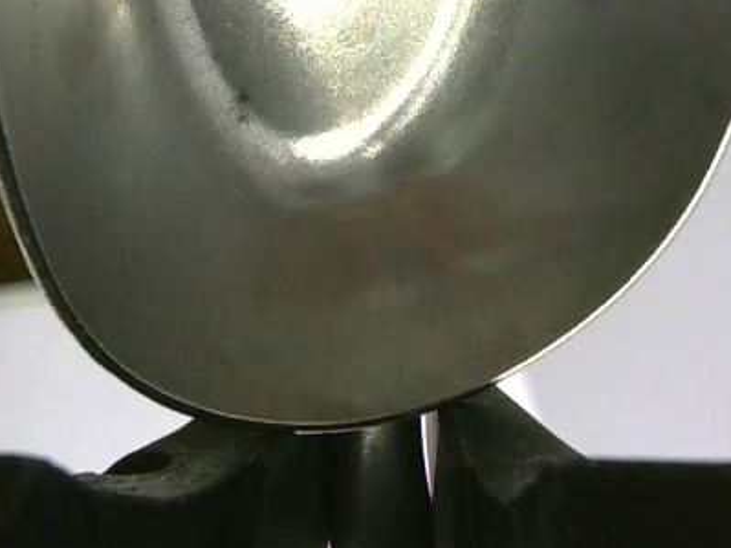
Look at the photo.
> Depth of point (713, 437) from the viewer? Roughly is fine. Answer in a sentence.
The picture puts point (713, 437) at a depth of 19 inches.
> From the camera, how far is point (475, 90)? Roughly is fine. Answer in a sentence.
Point (475, 90) sits 5 inches from the camera.
> Is point (678, 504) farther from the camera than point (316, 290)?
no
> what is distance of point (39, 334) to the camera
Roughly is fine. Answer in a sentence.
The z-distance from the camera to point (39, 334) is 16 inches.
> Now find how far point (475, 90) is from point (713, 437). Roughly is fine. Answer in a sentence.
The real-world distance between point (713, 437) and point (475, 90) is approximately 18 inches.
> Camera-to-point (283, 259) range? Roughly is fine. Answer in a sentence.
The picture puts point (283, 259) at a depth of 4 inches.
